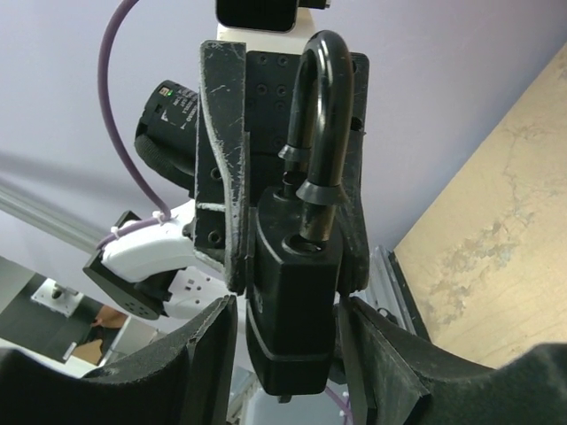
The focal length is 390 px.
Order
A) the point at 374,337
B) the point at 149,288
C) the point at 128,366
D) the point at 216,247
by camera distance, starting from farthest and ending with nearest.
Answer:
the point at 149,288, the point at 216,247, the point at 374,337, the point at 128,366

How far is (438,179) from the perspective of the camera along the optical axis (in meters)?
0.704

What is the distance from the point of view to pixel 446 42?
607mm

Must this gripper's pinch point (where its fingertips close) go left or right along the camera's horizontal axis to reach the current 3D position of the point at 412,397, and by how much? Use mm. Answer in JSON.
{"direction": "right", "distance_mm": 19}

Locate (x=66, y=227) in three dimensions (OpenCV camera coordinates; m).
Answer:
(-0.432, 0.031, 0.775)

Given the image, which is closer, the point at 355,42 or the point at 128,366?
the point at 128,366

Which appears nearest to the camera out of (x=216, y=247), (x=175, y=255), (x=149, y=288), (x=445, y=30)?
(x=216, y=247)

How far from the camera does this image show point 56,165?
0.740 metres

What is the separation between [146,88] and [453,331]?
61.0 cm

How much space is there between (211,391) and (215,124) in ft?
0.336

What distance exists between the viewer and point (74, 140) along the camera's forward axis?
71.5cm

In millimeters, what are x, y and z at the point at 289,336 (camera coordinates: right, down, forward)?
(2, 35, 108)

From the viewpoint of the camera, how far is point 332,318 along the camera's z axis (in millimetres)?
106

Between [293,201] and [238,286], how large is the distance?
33mm

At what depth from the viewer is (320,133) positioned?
93 millimetres

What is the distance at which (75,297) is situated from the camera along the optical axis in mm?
1182

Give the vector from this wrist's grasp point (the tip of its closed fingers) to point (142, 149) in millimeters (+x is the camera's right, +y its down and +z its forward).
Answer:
(-102, -73, 127)

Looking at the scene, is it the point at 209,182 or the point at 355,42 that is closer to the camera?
the point at 209,182

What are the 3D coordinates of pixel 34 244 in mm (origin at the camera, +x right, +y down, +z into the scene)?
(-631, 82, 981)

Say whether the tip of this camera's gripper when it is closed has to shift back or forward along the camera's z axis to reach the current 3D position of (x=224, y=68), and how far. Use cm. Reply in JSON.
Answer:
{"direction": "forward", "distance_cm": 2.6}

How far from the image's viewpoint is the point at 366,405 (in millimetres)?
101

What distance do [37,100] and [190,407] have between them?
2.525 feet

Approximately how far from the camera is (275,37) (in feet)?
0.669

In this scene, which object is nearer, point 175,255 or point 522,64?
point 175,255

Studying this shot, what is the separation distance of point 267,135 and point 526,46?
61.0cm

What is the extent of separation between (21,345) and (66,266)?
0.264 metres

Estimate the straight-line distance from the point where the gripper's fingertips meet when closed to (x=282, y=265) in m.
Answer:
0.052
